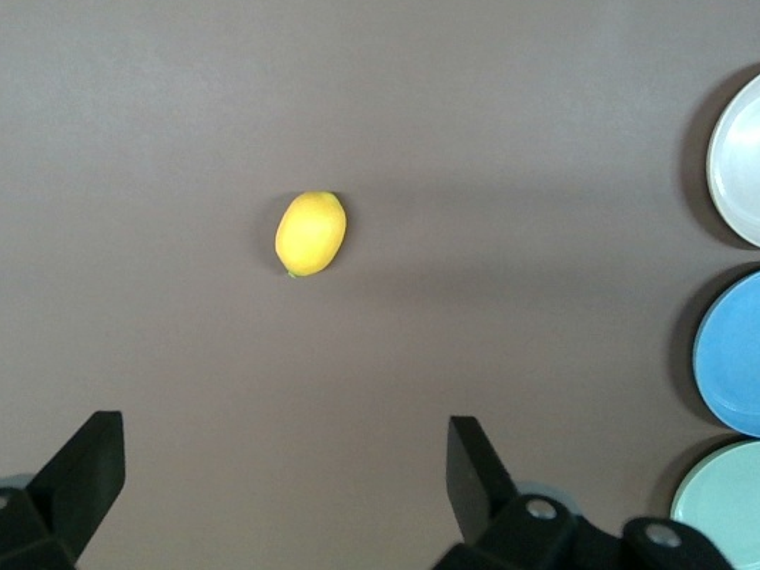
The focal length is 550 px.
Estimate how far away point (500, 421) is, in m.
0.613
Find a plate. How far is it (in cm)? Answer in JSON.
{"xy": [740, 140], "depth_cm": 56.1}
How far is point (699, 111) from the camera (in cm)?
56.3
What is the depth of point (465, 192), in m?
0.571
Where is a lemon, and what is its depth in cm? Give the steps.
Position in the image: (311, 228)
Edge pixels: (289, 274), (330, 193)
Size in pixels = √((330 − 289)² + (274 − 193)²) = 91 px
True size ≈ 8.8 cm
Distance = focal length × true size ÷ size in pixels = 550 × 8.8 ÷ 91 = 53.2 cm
